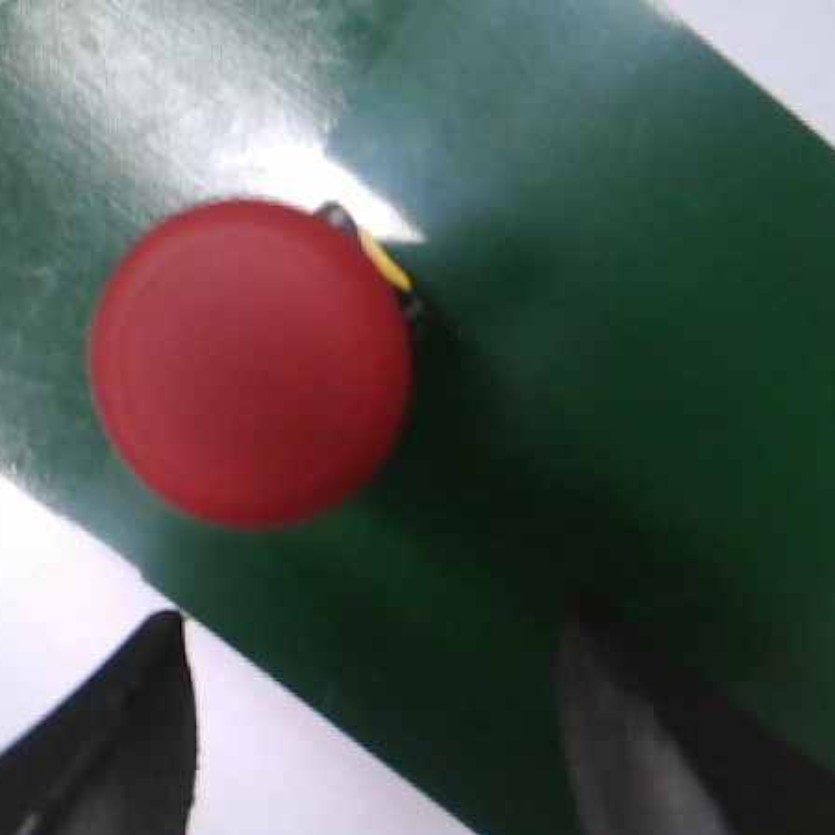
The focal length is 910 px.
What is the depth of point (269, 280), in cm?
10.1
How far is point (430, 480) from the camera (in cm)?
18.2
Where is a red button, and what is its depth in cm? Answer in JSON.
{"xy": [250, 337], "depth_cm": 10.2}
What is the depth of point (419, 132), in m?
0.174
